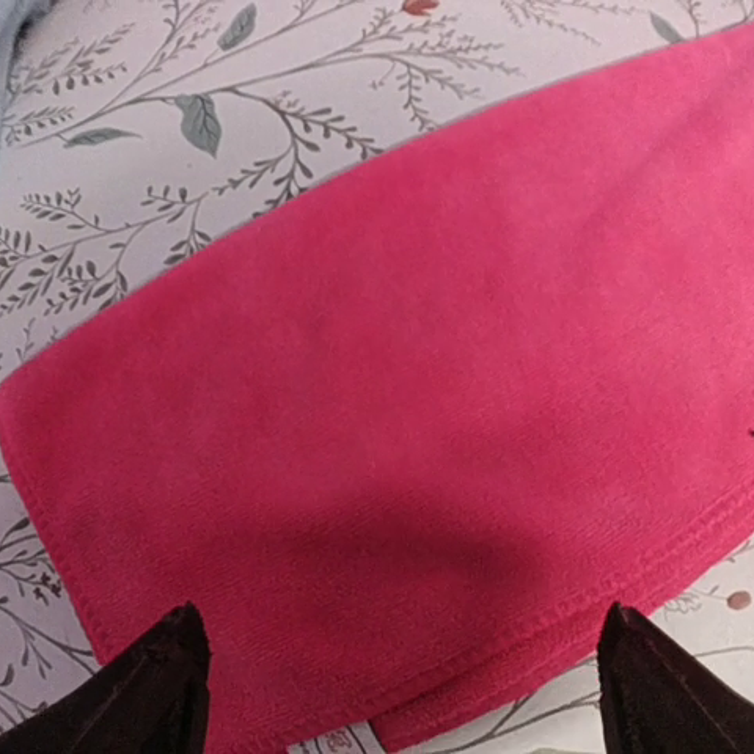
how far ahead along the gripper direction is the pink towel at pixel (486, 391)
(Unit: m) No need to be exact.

0.06 m forward.

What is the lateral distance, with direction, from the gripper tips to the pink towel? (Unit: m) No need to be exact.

I'd say 0.02 m right.

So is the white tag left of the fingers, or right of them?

My answer: left.

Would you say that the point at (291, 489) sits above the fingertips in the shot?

Yes.

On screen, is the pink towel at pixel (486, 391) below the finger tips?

No.

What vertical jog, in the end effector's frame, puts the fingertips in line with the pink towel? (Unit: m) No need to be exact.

It's 0.02 m up.

